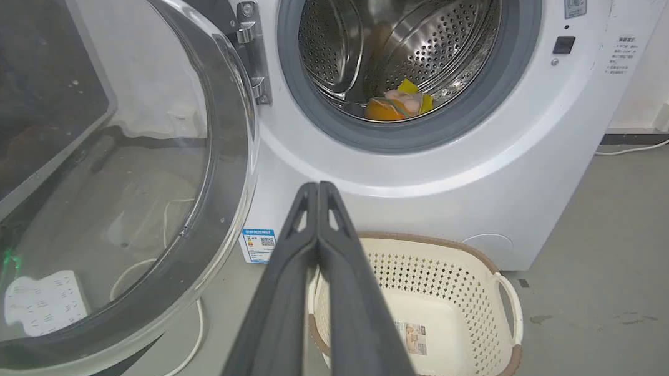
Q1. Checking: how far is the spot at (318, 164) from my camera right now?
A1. Roughly 52.5 cm from the viewpoint.

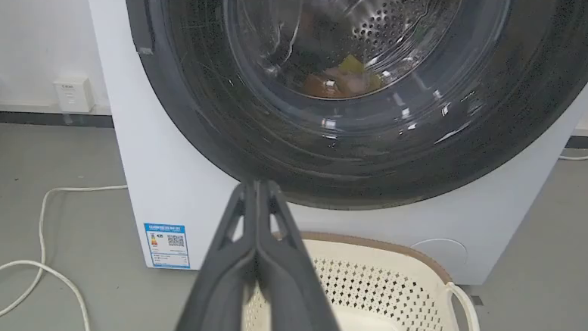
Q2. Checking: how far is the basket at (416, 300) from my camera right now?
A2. Roughly 58.7 cm from the viewpoint.

